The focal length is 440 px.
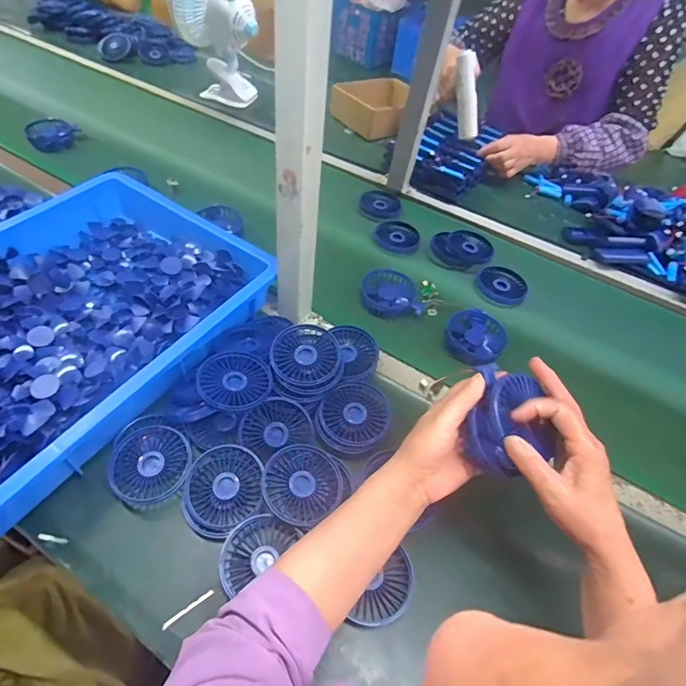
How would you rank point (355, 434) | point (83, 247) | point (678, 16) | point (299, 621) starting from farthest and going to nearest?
1. point (678, 16)
2. point (83, 247)
3. point (355, 434)
4. point (299, 621)

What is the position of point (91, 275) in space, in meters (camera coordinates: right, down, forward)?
(-0.387, -0.104, 0.650)

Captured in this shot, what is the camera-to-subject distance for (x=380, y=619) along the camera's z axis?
1.426 ft

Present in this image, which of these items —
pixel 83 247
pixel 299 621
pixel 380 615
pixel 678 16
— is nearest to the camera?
pixel 299 621

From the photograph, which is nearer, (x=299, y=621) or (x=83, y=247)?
(x=299, y=621)

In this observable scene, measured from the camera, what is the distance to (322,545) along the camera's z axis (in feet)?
1.276

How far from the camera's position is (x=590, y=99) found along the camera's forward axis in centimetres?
94.3

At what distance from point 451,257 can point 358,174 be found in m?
0.290

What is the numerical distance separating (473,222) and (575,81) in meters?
0.411

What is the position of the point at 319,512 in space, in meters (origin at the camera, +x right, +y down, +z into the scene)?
(-0.027, 0.184, 0.477)

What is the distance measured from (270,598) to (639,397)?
58.4 centimetres

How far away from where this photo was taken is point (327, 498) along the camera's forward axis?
0.489 m

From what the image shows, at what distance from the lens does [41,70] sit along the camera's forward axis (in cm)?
111.7

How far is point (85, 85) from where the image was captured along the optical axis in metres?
1.135

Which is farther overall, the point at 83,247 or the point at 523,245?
the point at 523,245

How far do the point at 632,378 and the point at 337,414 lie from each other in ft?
1.575

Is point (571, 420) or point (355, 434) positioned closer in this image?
point (571, 420)

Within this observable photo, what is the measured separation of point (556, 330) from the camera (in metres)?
0.731

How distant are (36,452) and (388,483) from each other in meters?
0.364

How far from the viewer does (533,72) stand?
1.021m

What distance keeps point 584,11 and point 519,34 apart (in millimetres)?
134

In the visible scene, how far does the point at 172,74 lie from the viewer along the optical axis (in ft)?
3.676

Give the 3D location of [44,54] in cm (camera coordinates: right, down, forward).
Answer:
(-79.2, -76.5, 111.3)
